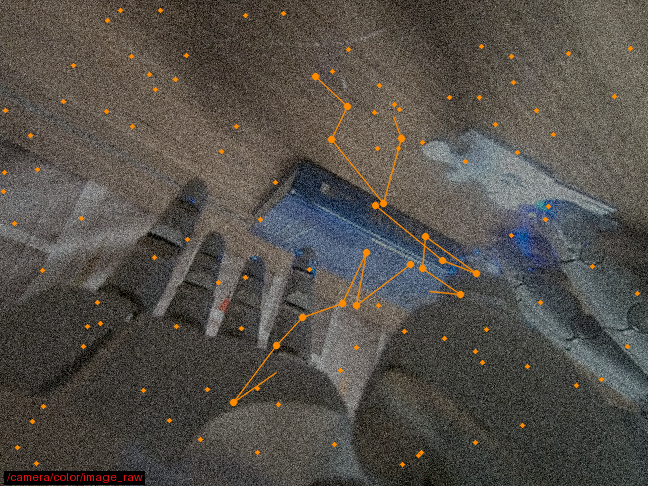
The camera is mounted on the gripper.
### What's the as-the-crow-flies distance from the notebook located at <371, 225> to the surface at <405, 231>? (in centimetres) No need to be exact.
3 cm.

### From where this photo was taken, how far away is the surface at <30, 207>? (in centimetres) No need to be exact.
49 cm.

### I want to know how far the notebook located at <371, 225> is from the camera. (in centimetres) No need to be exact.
23 cm.

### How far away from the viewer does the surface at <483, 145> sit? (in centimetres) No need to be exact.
15 cm.

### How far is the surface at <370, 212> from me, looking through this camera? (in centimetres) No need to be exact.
23 cm.

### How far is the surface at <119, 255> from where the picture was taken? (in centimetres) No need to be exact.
55 cm.

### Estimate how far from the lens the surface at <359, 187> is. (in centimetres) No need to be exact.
23 cm.

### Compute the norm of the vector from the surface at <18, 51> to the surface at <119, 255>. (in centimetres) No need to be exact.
40 cm.

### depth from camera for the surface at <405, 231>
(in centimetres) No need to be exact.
24 cm.

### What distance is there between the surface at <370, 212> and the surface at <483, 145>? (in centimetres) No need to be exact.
9 cm.

